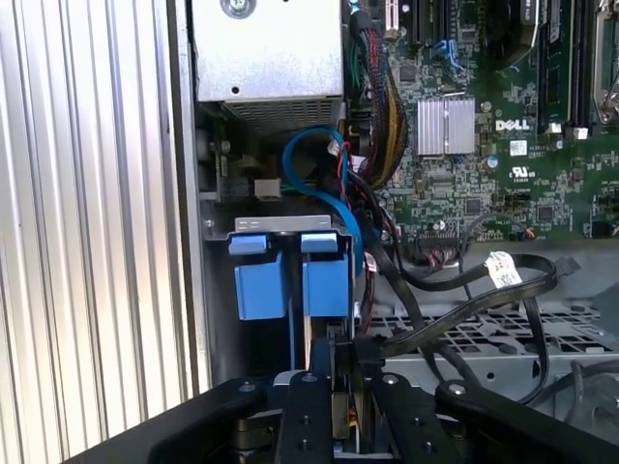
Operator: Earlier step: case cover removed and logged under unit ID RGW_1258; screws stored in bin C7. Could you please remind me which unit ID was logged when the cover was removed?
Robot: RGW_1258
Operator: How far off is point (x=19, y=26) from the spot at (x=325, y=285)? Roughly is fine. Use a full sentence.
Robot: Going straight from the spot at (x=325, y=285) to point (x=19, y=26) covers 36 cm.
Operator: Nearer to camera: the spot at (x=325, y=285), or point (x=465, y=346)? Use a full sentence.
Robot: In the depth comparison of the spot at (x=325, y=285) and point (x=465, y=346), the closer one is the spot at (x=325, y=285).
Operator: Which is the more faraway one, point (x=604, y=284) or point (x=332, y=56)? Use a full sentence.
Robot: Checking point (x=604, y=284) against point (x=332, y=56), the farther from the camera turns out to be point (x=604, y=284).
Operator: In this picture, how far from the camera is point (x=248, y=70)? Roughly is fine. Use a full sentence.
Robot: The camera is separated from point (x=248, y=70) by 16 cm.
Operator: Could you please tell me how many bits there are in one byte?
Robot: Eight bits
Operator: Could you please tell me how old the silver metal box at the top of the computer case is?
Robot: I can't tell its age from the photo.
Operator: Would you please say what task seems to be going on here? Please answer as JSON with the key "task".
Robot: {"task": "a robotic gripper working inside an open desktop computer, possibly to take it apart or service it"}
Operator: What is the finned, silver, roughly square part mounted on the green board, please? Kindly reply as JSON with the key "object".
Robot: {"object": "heat sink"}
